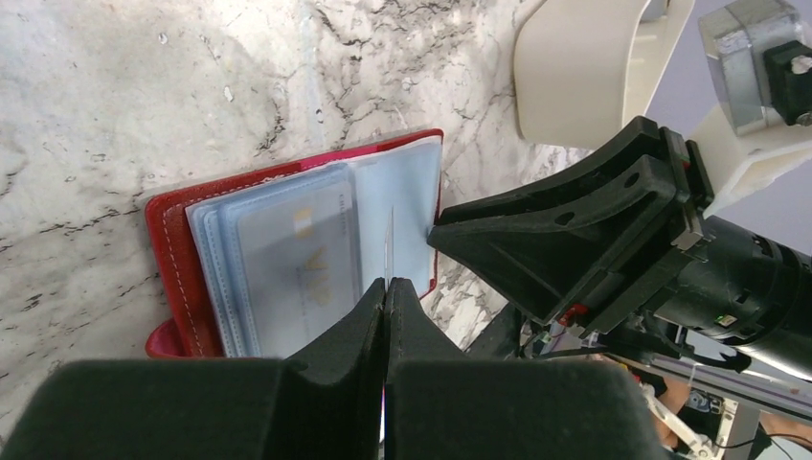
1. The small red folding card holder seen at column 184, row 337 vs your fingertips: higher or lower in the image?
lower
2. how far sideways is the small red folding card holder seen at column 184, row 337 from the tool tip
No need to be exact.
7 centimeters left
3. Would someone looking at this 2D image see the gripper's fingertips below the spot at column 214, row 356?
no
